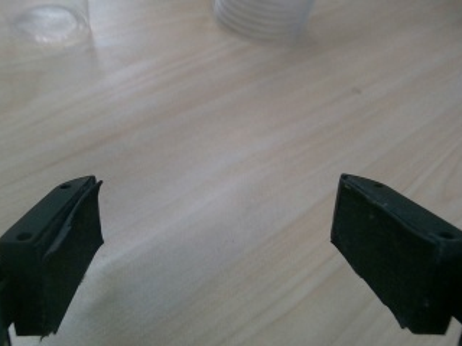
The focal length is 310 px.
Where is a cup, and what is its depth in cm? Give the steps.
Position in the image: (266, 19)
Endpoints: (218, 20), (306, 20)
Size in the image = 306 - 218 = 88 px
True size ≈ 6.2 cm
Distance = focal length * true size / size in the image = 310 * 6.2 / 88 = 21.8 cm
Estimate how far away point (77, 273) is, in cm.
8.2
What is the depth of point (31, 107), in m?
0.165
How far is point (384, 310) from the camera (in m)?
0.131
